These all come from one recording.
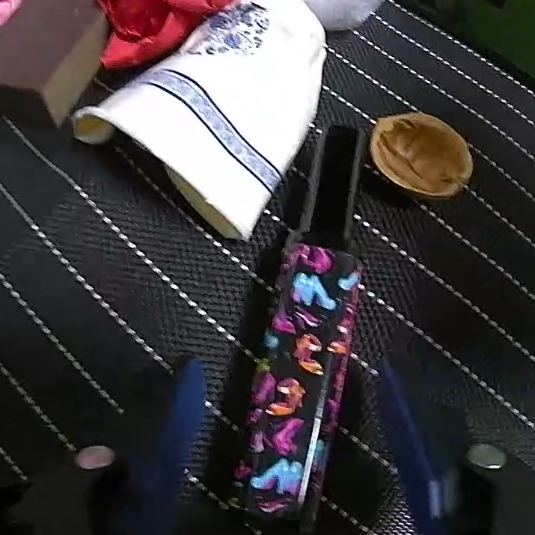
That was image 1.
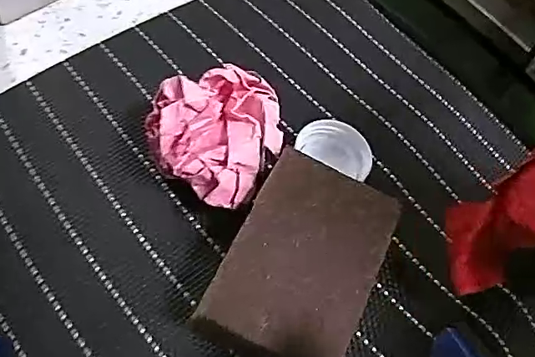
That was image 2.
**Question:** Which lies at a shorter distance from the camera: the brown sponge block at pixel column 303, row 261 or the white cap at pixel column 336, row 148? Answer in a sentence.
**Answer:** Weighing the brown sponge block at pixel column 303, row 261 against the white cap at pixel column 336, row 148 for camera distance, the nearer is the brown sponge block.

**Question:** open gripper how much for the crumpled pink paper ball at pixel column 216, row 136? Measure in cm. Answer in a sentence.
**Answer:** The crumpled pink paper ball at pixel column 216, row 136 is approximately 4.9 cm in width.

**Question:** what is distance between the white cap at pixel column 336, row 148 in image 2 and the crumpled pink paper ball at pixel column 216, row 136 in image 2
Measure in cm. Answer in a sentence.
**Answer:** The direct distance between the white cap at pixel column 336, row 148 in image 2 and the crumpled pink paper ball at pixel column 216, row 136 in image 2 works out to 5.1 cm.

